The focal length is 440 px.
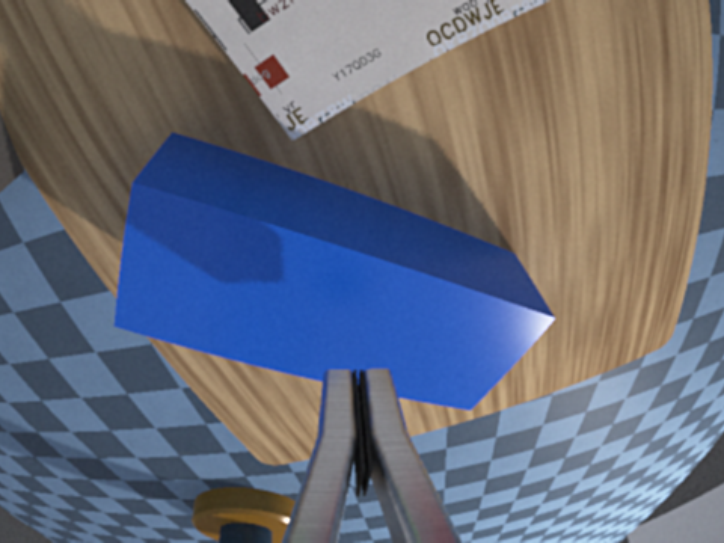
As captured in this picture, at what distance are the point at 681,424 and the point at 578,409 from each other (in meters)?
0.18

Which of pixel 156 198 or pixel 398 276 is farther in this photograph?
pixel 398 276

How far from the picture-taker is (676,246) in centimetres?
19.5

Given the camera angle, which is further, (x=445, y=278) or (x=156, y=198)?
(x=445, y=278)

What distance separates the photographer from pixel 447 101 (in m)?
0.14

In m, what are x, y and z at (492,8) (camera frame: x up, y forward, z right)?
(0.078, 0.111, 0.041)

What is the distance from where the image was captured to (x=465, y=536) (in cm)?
42.0

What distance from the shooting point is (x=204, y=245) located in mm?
118

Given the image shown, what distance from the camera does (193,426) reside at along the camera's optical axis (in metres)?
0.24

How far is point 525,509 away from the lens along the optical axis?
1.284 feet

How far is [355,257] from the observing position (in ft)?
0.41

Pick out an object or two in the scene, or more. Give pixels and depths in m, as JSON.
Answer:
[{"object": "block", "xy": [317, 278], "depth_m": 0.129}]

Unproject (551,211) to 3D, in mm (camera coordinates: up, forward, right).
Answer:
(25, 174, 81)

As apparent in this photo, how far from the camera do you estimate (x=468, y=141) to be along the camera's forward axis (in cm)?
15.2

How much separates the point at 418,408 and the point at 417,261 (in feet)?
0.45

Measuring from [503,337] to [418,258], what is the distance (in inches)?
1.84

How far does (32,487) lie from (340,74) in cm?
44.9
